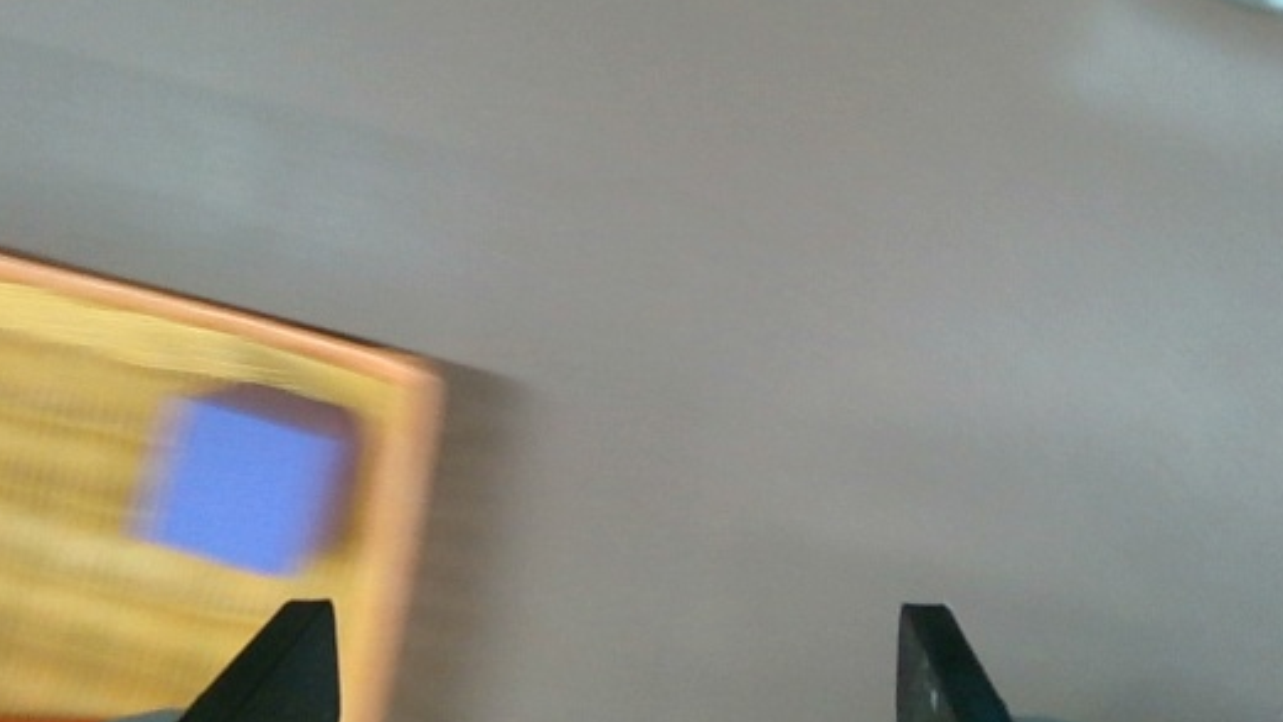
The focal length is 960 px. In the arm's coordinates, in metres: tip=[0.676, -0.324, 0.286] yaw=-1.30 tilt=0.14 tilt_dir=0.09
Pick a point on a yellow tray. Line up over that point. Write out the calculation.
Yellow tray: pixel (33, 375)
Where the gripper would land: (643, 464)
Gap right in the image: about -0.284 m
Gap up in the image: about 0.047 m
Image right, in the arm's axes = (cos(yaw), sin(yaw)) = (cos(-1.30), sin(-1.30)) = (0.267, -0.964)
Image up, in the arm's axes = (-sin(yaw), cos(yaw)) = (0.964, 0.267)
Move = gap right * image right + gap up * image up = -0.284 * (0.267, -0.964) + 0.047 * (0.964, 0.267) = (-0.031, 0.286) m
Goal = tip + move = (0.676, -0.324) + (-0.031, 0.286) = (0.645, -0.038) m
Distance to move = sqrt((-0.031)^2 + 0.286^2) = 0.288 m
Lined up before the move (within 0.02 m)? 0.288 >= 0.02, so no
